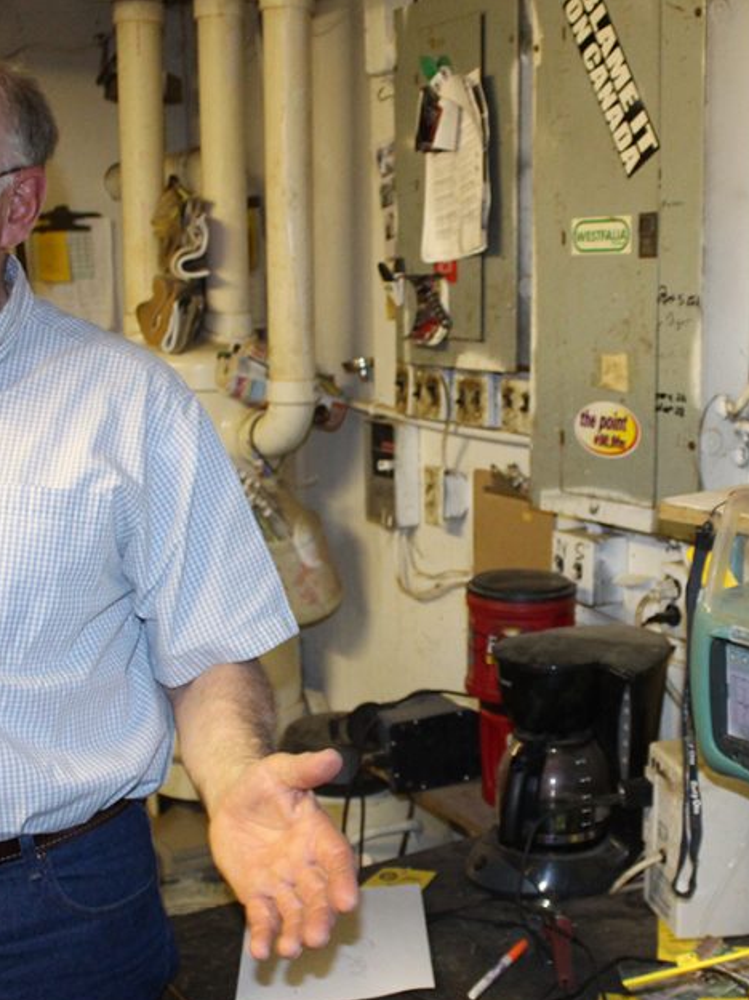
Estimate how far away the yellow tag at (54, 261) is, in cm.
385.9
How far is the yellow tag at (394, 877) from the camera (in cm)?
197.5
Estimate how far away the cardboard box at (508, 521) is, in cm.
285.9
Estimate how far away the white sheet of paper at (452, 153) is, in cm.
269.1
